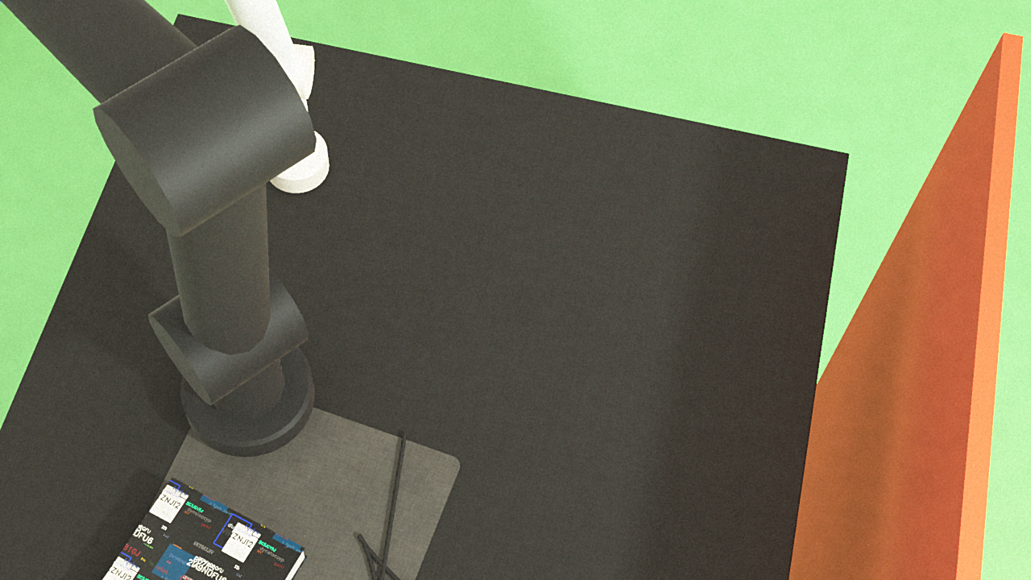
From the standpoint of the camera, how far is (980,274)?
1.346 meters

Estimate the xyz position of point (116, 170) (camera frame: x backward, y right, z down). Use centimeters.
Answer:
(-163.7, -44.6, -13.4)

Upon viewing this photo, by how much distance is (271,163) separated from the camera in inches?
38.35

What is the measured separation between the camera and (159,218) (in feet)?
3.285

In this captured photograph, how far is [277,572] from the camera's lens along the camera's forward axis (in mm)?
1400

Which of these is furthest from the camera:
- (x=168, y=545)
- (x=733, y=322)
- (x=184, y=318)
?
(x=733, y=322)

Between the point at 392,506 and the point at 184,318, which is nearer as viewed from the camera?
the point at 184,318

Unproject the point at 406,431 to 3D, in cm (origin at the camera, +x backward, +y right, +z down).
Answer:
(-150.3, -11.2, 14.5)

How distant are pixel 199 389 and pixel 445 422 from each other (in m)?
0.273

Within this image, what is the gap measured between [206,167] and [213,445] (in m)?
0.588

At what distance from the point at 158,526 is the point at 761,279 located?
26.95 inches

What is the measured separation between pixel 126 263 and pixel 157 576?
1.192ft

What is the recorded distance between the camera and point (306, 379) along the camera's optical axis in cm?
148.7

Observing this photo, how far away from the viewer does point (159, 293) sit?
1567 millimetres

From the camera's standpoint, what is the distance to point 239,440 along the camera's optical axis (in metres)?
1.453

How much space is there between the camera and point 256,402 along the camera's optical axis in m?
1.437

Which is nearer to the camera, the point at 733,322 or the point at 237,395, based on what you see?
the point at 237,395

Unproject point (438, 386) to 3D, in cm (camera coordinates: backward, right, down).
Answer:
(-152.8, -8.0, 10.0)

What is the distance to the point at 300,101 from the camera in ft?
3.164

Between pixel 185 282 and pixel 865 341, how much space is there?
1006mm

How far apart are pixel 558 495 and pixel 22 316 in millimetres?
1395

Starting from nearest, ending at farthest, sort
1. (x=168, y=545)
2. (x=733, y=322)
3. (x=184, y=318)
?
1. (x=184, y=318)
2. (x=168, y=545)
3. (x=733, y=322)
